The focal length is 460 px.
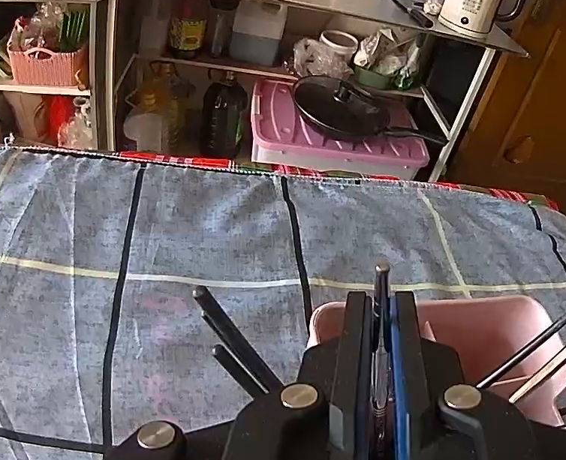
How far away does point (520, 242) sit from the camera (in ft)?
1.67

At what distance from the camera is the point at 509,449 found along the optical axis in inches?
2.47

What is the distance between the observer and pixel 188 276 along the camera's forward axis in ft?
1.32

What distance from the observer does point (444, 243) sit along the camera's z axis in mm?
488

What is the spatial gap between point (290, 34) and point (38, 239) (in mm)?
1253

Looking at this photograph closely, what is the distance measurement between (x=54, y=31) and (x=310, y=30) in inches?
33.69

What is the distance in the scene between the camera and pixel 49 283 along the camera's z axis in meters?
0.37

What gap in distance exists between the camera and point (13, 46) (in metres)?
1.00

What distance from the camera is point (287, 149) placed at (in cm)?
127.2

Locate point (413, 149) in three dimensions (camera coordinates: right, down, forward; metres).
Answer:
(0.391, -0.242, 1.342)

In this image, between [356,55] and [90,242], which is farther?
[356,55]

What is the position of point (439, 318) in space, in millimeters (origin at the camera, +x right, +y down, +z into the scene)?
(89, 53, 254)

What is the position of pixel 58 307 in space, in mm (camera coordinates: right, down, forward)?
(-191, 67, 352)

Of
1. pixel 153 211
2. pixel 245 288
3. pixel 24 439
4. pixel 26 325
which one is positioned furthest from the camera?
pixel 153 211

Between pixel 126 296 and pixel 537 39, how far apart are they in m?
1.35

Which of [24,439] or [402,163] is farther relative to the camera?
[402,163]

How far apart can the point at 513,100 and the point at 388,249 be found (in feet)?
3.78

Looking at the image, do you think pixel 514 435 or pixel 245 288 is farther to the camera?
pixel 245 288

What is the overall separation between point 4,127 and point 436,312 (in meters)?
1.52

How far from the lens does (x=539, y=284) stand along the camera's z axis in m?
0.46

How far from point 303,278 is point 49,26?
1.03 metres

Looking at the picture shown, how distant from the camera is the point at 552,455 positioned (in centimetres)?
6.3

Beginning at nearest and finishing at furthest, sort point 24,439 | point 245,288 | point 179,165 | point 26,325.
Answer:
point 24,439 < point 26,325 < point 245,288 < point 179,165
